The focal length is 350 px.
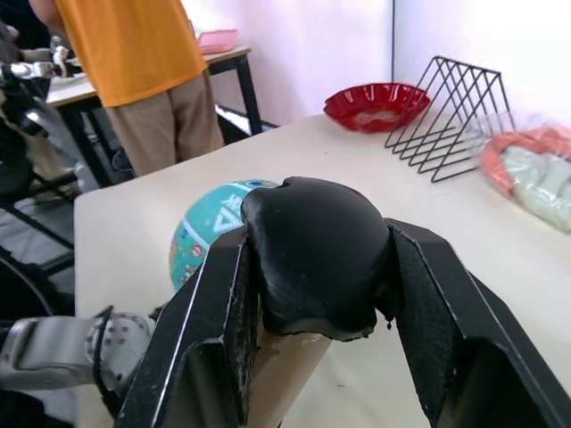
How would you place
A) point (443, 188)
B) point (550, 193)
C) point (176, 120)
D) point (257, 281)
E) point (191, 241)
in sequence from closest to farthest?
point (257, 281)
point (191, 241)
point (550, 193)
point (443, 188)
point (176, 120)

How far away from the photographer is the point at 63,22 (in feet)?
3.189

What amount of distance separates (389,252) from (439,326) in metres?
0.023

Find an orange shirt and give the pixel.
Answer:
(134, 53)

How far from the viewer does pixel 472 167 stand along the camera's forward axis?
0.584 metres

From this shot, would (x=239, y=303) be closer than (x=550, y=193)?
Yes

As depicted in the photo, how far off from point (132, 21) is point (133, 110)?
0.256 metres

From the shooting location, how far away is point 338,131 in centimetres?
77.9

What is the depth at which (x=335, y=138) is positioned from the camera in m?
0.755

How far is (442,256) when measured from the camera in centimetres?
7.0

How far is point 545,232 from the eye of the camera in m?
0.447

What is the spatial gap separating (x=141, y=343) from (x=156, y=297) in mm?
146

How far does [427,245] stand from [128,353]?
32.4cm

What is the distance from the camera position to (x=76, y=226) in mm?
648

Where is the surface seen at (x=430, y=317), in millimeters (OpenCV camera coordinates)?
(28, 20, 66)

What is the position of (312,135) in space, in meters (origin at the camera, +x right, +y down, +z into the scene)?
(0.063, -0.168, 0.782)

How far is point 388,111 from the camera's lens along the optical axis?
2.616 ft
